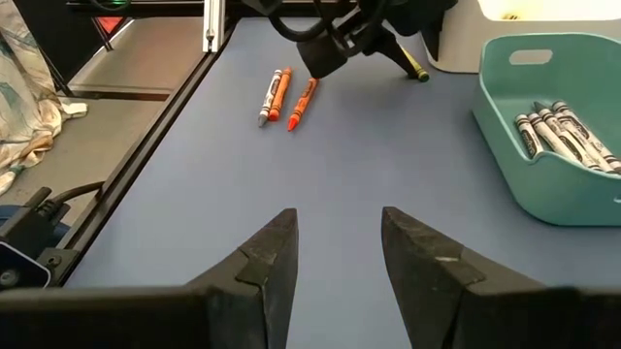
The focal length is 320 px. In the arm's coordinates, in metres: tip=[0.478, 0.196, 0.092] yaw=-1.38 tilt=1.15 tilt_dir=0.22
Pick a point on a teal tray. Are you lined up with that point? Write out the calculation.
Teal tray: pixel (568, 194)
Where the gripper would land if lowered straight down: (340, 323)
Gap right in the image ≈ 0.131 m
Gap up in the image ≈ 0.051 m
Image right, in the arm's axes = (cos(yaw), sin(yaw)) = (cos(-1.38), sin(-1.38)) = (0.190, -0.982)
Image up, in the arm's axes = (-sin(yaw), cos(yaw)) = (0.982, 0.190)
Move = gap right × image right + gap up × image up = 0.131 × (0.190, -0.982) + 0.051 × (0.982, 0.190) = (0.075, -0.119) m
New position = tip + move = (0.478, 0.196) + (0.075, -0.119) = (0.553, 0.077) m
Length of the move = √(0.075² + (-0.119)²) = 0.141 m
Lined up (within 0.02 m)? 0.141 ≥ 0.02, so no
